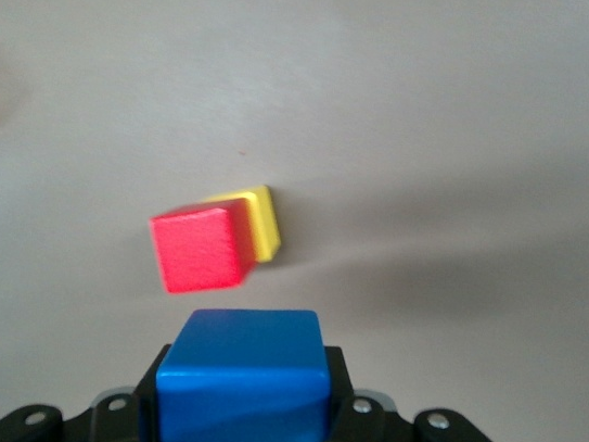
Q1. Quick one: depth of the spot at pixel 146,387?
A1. 126 mm

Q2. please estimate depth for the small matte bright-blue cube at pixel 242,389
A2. 120 mm

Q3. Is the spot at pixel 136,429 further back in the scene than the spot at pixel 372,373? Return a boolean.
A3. false

